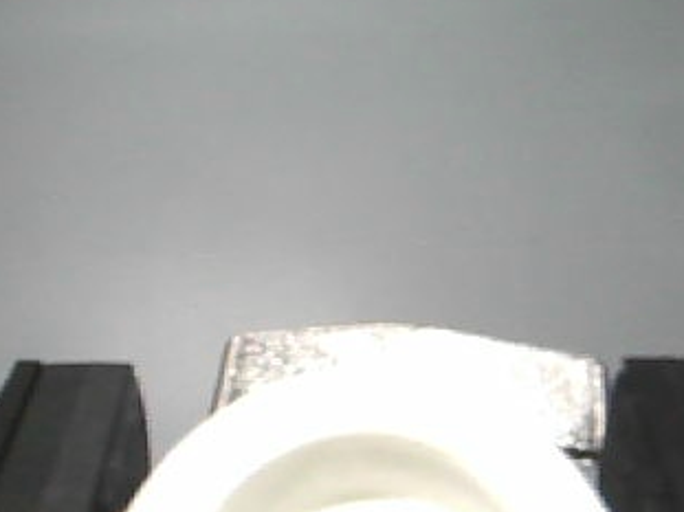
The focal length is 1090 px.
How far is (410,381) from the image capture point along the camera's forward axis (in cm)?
11.8

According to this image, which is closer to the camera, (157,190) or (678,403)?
(678,403)

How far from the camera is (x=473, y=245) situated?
149.6cm

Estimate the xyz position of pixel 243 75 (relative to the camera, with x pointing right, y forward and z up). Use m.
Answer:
(-0.153, 1.659, 0.278)

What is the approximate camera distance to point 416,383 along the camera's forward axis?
11.8 cm

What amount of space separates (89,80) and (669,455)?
1612mm

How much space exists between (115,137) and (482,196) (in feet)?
1.760

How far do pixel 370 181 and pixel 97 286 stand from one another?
40.2 centimetres

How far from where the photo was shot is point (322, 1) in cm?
177.4

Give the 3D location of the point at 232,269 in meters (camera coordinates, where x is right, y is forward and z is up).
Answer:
(-0.145, 1.454, -0.017)

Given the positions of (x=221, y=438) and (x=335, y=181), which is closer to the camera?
(x=221, y=438)

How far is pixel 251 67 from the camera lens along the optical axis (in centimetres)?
167.3

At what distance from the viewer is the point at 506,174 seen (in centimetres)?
156.0

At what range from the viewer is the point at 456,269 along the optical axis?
4.816 ft

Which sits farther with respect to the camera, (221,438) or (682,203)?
(682,203)

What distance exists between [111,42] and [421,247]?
0.606 metres

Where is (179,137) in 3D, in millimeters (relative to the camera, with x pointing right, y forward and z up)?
(-237, 1580, 173)

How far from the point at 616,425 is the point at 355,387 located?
29 millimetres

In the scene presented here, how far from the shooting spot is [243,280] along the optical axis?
1.445 meters

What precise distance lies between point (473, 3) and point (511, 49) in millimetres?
125

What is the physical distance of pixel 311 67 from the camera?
1.682 m
